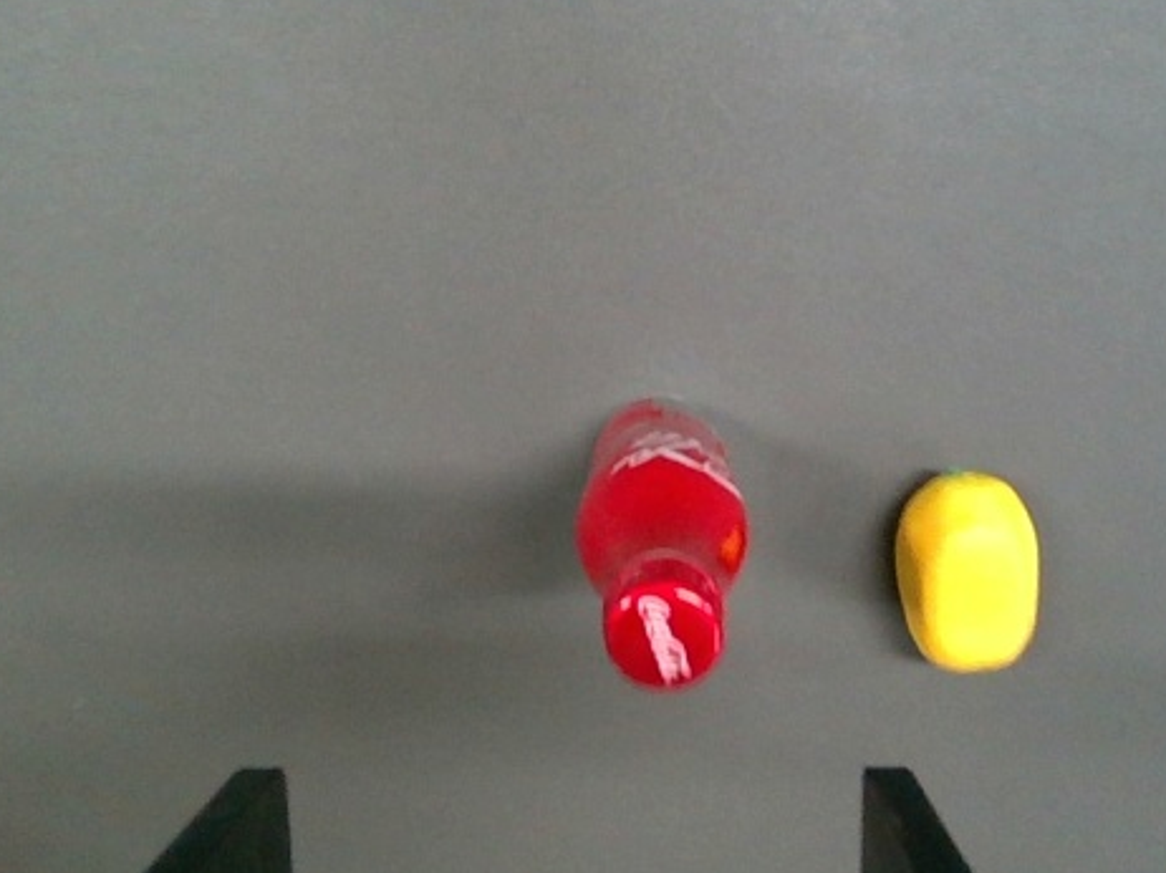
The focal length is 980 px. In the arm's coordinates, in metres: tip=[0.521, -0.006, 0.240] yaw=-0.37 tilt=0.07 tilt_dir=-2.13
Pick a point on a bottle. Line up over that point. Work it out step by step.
Bottle: pixel (659, 533)
Spot straight below the gripper: (597, 563)
Offset right in the image ≈ 0.017 m
Offset up in the image ≈ 0.009 m
Image right, in the arm's axes = (cos(yaw), sin(yaw)) = (cos(-0.37), sin(-0.37)) = (0.932, -0.362)
Image up, in the arm's axes = (-sin(yaw), cos(yaw)) = (0.362, 0.932)
Move = offset right × image right + offset up × image up = 0.017 × (0.932, -0.362) + 0.009 × (0.362, 0.932) = (0.019, 0.002) m
New position = tip + move = (0.521, -0.006) + (0.019, 0.002) = (0.540, -0.004) m
Distance to move = √(0.019² + 0.002²) = 0.019 m
Lined up before the move (within 0.02 m)? 0.019 < 0.02, so yes
